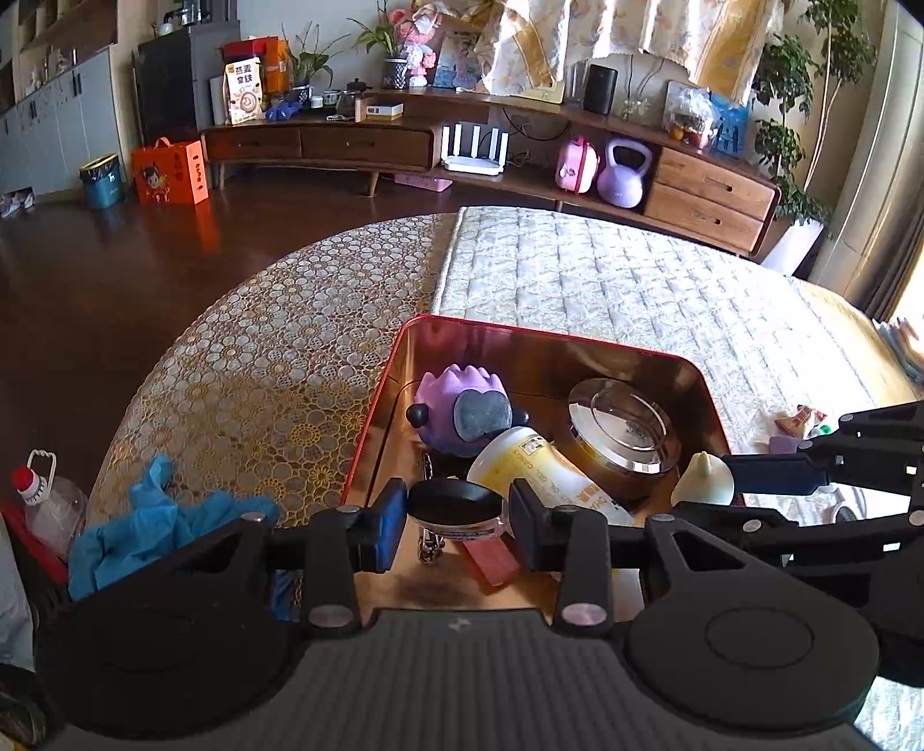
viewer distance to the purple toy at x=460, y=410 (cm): 21
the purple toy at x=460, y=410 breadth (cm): 5
